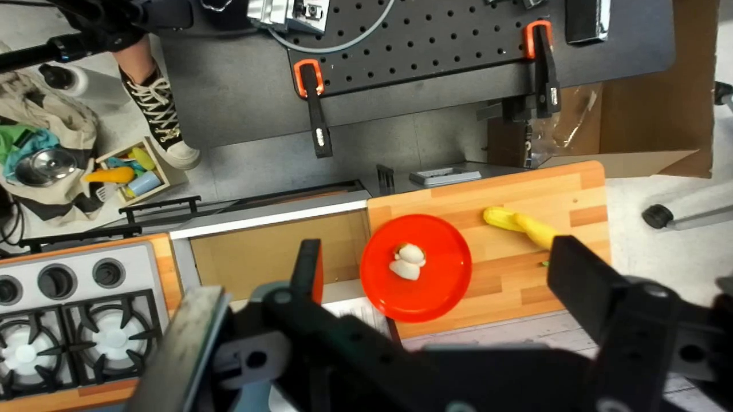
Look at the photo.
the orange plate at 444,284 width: 18.7cm
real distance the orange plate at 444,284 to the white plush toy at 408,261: 8.0cm
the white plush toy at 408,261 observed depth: 68.9cm
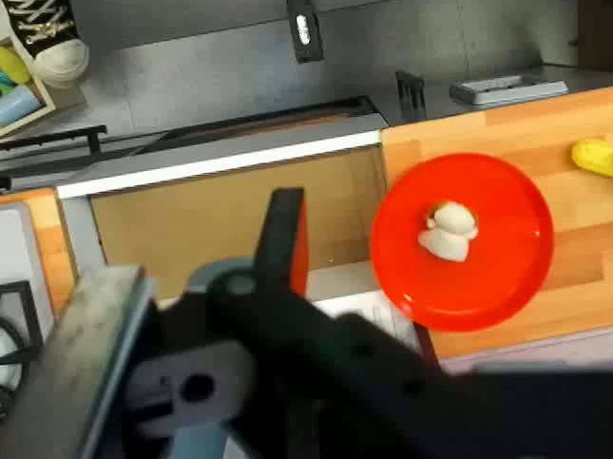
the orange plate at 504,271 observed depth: 72.1cm
